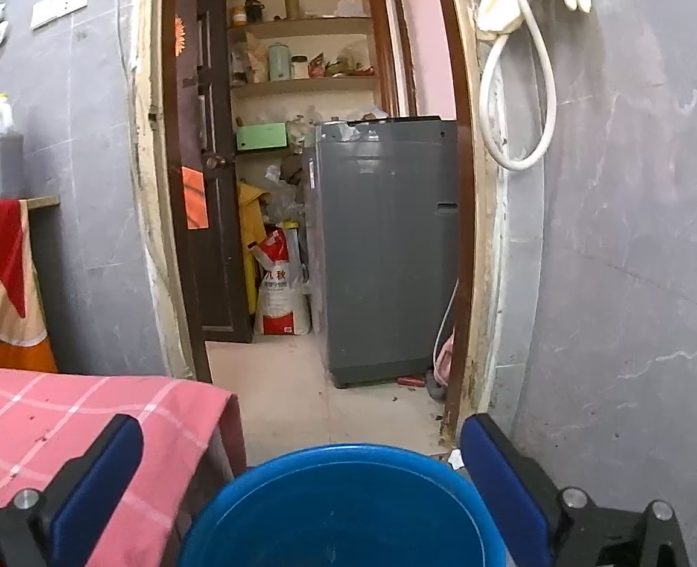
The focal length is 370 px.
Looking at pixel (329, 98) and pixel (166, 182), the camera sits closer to pixel (166, 182).
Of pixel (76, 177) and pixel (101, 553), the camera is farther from pixel (76, 177).
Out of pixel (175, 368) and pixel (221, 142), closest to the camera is pixel (175, 368).
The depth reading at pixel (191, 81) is 128.8 centimeters.
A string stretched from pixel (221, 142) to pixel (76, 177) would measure 84.9 centimeters.
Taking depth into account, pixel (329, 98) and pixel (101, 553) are 206.1 centimeters apart.
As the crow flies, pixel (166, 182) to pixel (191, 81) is 92.0 centimeters.
